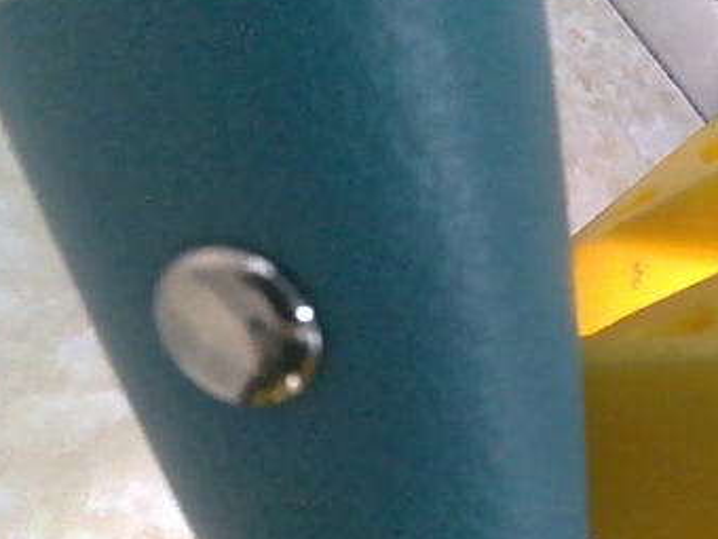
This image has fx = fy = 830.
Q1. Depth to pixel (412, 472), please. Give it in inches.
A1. Maybe 1.6 in.

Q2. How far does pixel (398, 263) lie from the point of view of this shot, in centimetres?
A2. 3.9 cm.

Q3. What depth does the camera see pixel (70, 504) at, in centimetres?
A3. I'd say 23.2 cm.

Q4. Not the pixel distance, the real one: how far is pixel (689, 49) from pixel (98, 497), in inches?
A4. That's roughly 23.4 in.

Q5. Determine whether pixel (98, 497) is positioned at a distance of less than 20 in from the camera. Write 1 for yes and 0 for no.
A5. 1

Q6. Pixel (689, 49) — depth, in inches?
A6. The depth is 26.1 in.

